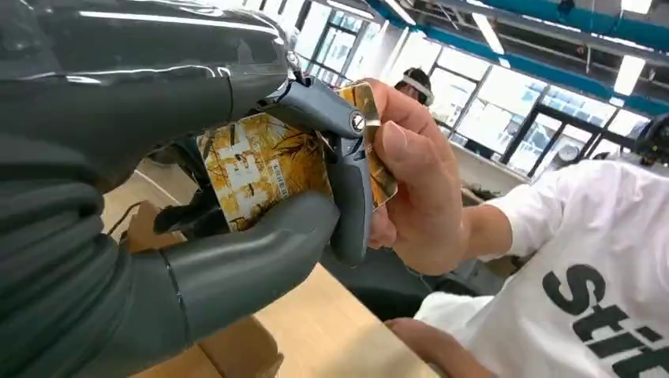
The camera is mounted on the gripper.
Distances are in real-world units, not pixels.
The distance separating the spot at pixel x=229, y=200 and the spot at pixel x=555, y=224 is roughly 462 millimeters.
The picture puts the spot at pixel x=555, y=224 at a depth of 445 millimeters.
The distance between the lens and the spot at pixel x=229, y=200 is 119 millimeters.
